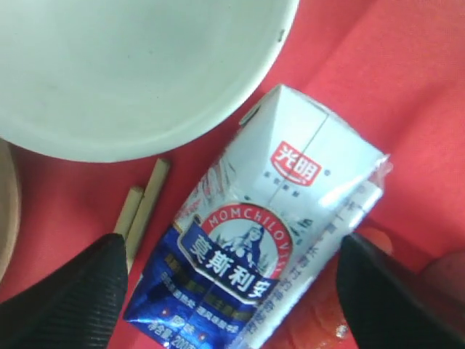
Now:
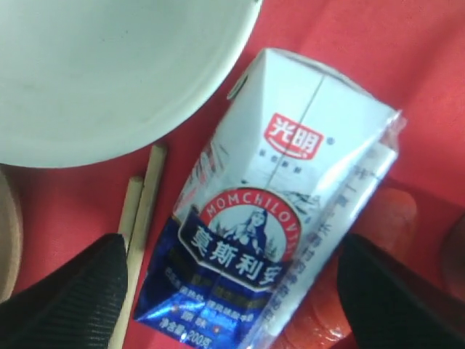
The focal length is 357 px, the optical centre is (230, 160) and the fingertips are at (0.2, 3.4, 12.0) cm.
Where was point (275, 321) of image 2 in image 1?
[258, 335]
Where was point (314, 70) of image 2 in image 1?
[320, 109]
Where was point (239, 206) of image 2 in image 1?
[240, 220]
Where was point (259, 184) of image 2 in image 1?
[260, 202]
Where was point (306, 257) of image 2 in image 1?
[293, 276]
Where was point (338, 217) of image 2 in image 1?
[326, 242]
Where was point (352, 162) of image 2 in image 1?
[343, 195]
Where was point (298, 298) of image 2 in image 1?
[281, 315]
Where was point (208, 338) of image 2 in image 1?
[192, 345]
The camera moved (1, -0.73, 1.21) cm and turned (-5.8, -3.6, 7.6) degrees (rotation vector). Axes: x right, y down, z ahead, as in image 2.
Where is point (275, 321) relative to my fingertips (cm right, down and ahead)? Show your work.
In image 1: (258, 335)
Lens distortion: small
Without the rotation = (258, 335) rotated by (5.8, 3.6, -7.6) degrees = (299, 287)
Parallax in y = 287 - 321 = -34 px
Pixels from centre = 287 - 160 = 127 px
Depth = (focal length * move down - pixels from centre * move ahead) / parallax = (357 * (-0.73) - 127 * 1.21) / (-34) = (-260.61 - 153.67) / (-34) = -414.28 / (-34) = 12.2 cm
Right of the camera = (x - centre x) * depth / focal length = (275 - 230) * 12.2 / 357 = 1.5 cm
Down from the camera = (y - centre y) * depth / focal length = (321 - 160) * 12.2 / 357 = 5.5 cm
From the fingertips = (right, down, depth) - fingertips = (1.5, 5.5, 12.2) - (0.2, 3.4, 12.0) = (1.3, 2.1, 0.2) cm
Between the fingers? no
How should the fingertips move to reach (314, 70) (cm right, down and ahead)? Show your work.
In image 1: (320, 109)
Lens distortion: small
Without the rotation = (320, 109) rotated by (5.8, 3.6, -7.6) degrees = (336, 57)
Parallax in x = 336 - 314 = 22 px
Pixels from centre = 336 - 230 = 106 px
Depth = (focal length * move right - pixels from centre * move ahead) / parallax = (357 * 1 - 106 * 1.21) / 22 = (357 - 128.26) / 22 = 228.74 / 22 = 10.4 cm
Right of the camera = (x - centre x) * depth / focal length = (314 - 230) * 10.4 / 357 = 2.4 cm
Down from the camera = (y - centre y) * depth / focal length = (70 - 160) * 10.4 / 357 = -2.6 cm
From the fingertips = (right, down, depth) - fingertips = (2.4, -2.6, 10.4) - (0.2, 3.4, 12.0) = (2.2, -6.0, -1.6) cm
Between the fingers? no
